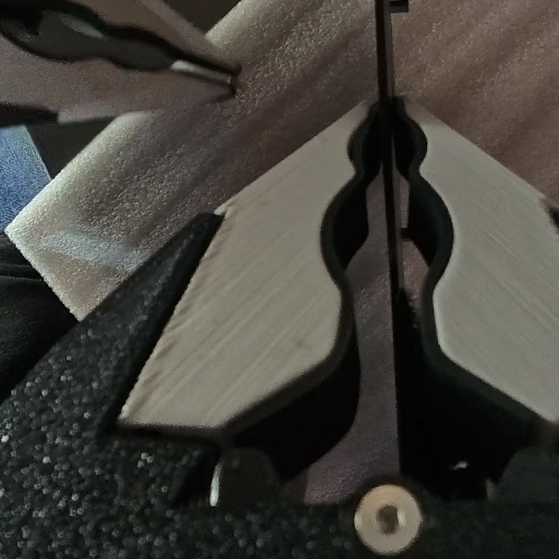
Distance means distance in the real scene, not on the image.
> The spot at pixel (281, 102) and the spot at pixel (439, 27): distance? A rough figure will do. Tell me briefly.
Best guess: 9 cm.
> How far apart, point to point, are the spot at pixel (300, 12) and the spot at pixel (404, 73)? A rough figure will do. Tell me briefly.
Approximately 6 cm.
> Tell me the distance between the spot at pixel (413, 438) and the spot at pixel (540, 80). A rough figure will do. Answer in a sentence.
My estimate is 17 cm.
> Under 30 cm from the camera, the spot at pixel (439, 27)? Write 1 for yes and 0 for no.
1
